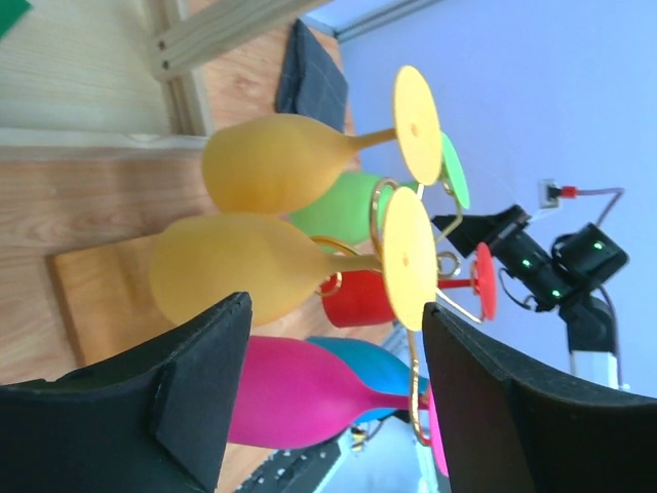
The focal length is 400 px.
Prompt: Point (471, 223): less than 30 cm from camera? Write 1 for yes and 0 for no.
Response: 0

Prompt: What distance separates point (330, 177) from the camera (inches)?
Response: 11.8 in

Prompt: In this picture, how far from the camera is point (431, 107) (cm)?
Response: 27.9 cm

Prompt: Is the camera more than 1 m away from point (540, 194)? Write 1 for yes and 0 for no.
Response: 0

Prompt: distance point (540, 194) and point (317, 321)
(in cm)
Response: 42.0 cm

